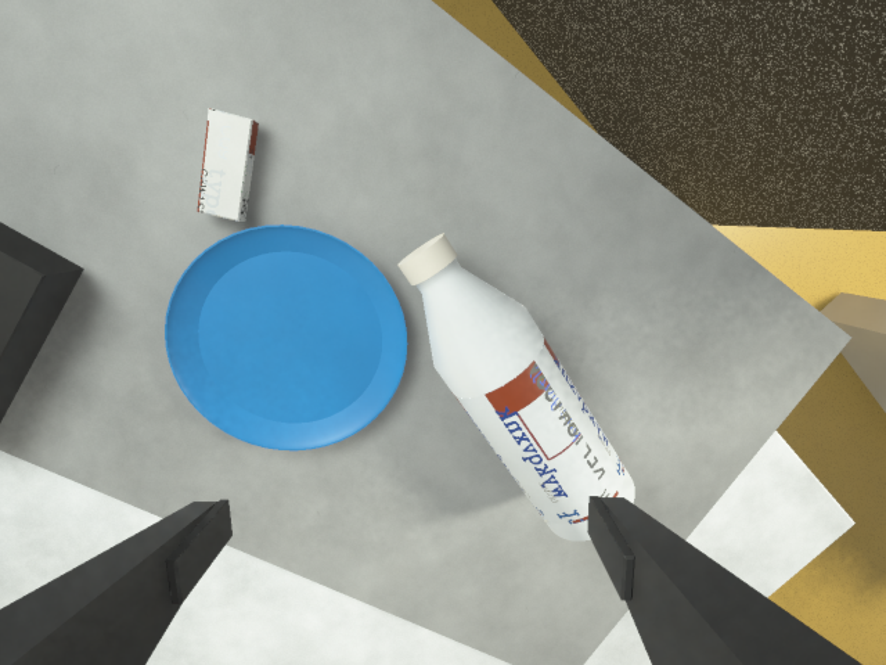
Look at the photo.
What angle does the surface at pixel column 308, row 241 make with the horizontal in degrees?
Roughly 26°.
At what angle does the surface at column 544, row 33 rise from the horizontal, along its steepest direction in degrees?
Roughly 90°.
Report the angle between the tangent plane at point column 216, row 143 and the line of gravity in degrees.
Roughly 90°.
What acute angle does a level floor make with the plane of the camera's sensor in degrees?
Roughly 16°.
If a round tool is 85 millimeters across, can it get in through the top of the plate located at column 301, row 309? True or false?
True.
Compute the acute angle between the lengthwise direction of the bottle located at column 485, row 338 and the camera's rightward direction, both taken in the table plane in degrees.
Roughly 56°.
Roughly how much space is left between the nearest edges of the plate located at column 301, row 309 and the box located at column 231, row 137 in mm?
Roughly 5 millimeters.
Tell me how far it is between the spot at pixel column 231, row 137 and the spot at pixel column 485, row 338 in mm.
Roughly 167 millimeters.
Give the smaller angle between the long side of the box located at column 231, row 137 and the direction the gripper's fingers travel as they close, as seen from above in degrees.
Roughly 76°.
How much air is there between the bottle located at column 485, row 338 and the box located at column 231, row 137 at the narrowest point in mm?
Roughly 89 millimeters.
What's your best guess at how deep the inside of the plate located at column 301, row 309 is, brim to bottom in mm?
Roughly 7 millimeters.
